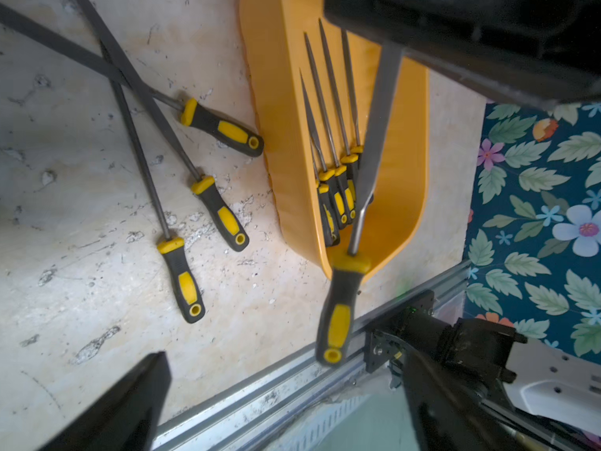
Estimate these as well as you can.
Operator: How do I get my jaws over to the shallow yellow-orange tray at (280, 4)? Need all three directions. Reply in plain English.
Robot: It needs 0.6 centimeters to the left, 11.9 centimeters up and 11.2 centimeters forward.
